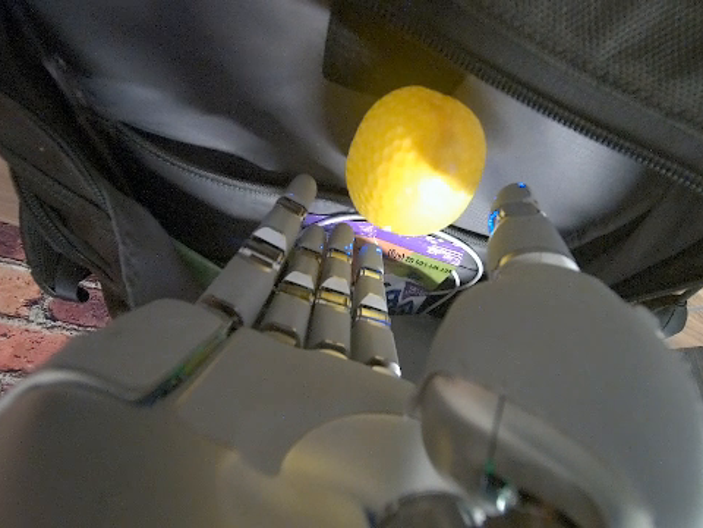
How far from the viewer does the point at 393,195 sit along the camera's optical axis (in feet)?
0.427

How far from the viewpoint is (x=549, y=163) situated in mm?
153

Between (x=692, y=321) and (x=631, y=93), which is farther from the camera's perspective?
(x=692, y=321)

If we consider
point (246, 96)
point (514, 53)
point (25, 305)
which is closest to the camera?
point (514, 53)

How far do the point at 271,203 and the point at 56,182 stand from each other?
0.103 m

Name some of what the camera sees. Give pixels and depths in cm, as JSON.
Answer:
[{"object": "yellow ball", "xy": [415, 159], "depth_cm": 12.2}]

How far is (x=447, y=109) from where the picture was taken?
0.122 m

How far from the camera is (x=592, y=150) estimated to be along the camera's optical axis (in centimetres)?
14.1

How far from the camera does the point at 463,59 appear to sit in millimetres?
87

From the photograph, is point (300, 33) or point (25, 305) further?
point (25, 305)

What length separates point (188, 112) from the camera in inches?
6.72

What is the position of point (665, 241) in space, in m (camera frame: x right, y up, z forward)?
(0.137, 0.009, 0.137)

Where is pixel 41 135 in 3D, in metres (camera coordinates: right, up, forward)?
(-0.119, 0.045, 0.131)

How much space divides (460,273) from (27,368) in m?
0.576

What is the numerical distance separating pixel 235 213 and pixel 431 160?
15.1cm

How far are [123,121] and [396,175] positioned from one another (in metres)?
0.153

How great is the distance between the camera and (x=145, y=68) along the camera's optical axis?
148 millimetres

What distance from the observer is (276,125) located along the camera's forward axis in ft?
0.576
